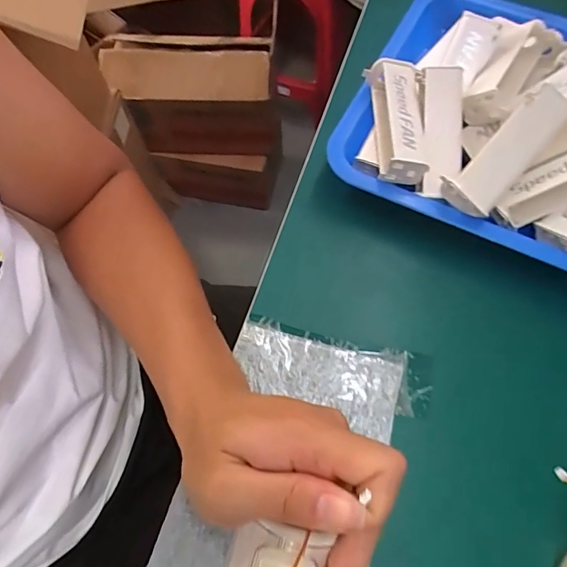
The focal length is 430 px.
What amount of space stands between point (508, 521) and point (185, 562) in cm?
20.1

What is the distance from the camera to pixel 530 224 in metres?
0.329

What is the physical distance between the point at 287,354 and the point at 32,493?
7.71 inches

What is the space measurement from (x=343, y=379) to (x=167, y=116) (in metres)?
0.912

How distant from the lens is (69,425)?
1.028 feet

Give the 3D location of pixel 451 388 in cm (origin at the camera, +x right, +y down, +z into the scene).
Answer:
(11.8, 7.3, 30.4)

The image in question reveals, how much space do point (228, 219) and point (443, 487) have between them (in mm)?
1091

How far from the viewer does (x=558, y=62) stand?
34.0cm

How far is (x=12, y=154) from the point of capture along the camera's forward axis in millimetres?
247

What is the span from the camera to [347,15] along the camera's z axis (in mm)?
996

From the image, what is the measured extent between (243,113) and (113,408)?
84.8 cm

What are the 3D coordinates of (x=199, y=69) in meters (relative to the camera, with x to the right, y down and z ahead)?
(-0.188, -0.481, 0.970)

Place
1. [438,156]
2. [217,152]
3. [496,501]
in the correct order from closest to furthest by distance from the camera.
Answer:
[496,501] → [438,156] → [217,152]

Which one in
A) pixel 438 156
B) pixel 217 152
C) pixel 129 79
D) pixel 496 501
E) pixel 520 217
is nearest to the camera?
pixel 496 501

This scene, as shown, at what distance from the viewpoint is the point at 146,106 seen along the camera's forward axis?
99.7 cm

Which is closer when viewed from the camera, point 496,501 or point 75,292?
point 496,501

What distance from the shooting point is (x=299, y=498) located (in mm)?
190

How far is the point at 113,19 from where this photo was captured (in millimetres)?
1164

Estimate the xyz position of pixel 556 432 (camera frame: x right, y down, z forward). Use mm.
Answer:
(183, 100, 291)

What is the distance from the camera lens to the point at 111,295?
320 mm

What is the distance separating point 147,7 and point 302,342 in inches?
46.25

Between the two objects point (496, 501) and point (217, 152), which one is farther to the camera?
point (217, 152)

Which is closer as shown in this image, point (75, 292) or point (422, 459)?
point (422, 459)
